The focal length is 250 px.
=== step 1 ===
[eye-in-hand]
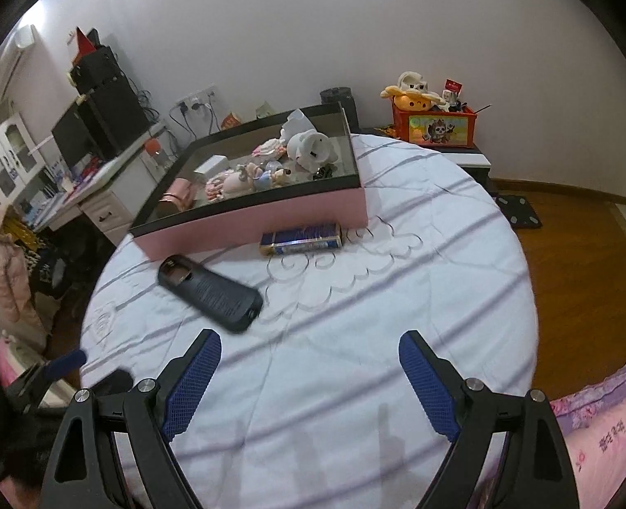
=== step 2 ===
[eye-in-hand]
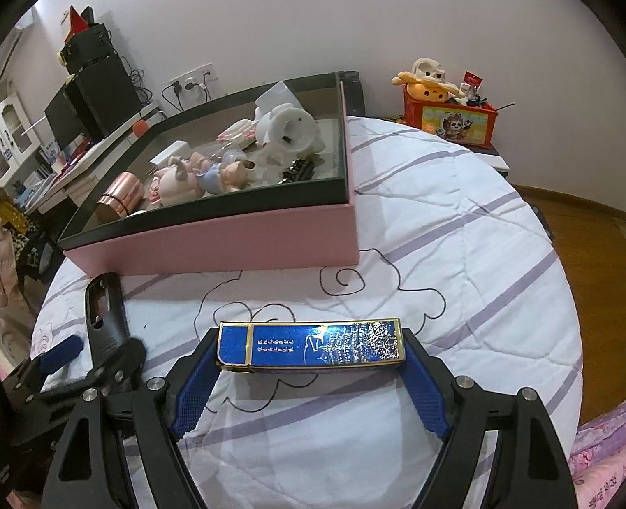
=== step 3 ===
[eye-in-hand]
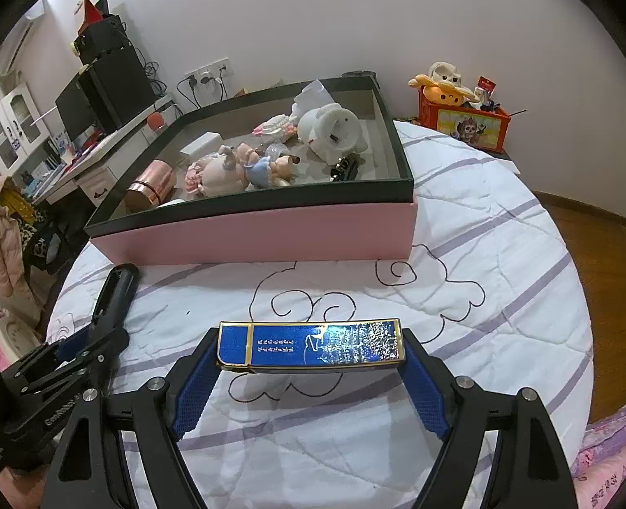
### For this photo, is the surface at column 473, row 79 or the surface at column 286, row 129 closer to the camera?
the surface at column 286, row 129

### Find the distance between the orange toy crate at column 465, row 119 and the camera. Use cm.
~66.8 cm

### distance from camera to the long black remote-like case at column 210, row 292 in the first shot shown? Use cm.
~22.4 cm

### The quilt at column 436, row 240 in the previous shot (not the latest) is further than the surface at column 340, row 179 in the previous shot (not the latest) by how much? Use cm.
~4.0 cm

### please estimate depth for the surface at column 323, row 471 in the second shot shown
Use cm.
~8.1 cm

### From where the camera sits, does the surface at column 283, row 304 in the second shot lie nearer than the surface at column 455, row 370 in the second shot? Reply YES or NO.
NO

